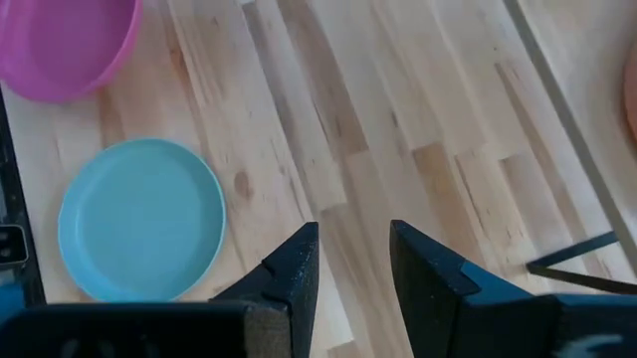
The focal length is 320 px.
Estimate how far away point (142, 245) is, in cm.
36.7
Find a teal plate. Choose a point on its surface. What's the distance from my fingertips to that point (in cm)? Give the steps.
Where the fingertips would meet: at (355, 235), depth ~ 10.9 cm
Teal plate: at (139, 219), depth ~ 37.2 cm
Ahead = object depth - fingertip depth = 37.2 - 10.9 = 26.3 cm
Right of the fingertips ~ -22.4 cm
Down from the fingertips ~ 2.6 cm
Total distance = sqrt(ahead**2 + right**2 + down**2) = sqrt(26.3**2 + (-22.4)**2 + 2.6**2) = 34.6 cm
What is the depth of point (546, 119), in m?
0.38
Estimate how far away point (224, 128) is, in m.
0.39
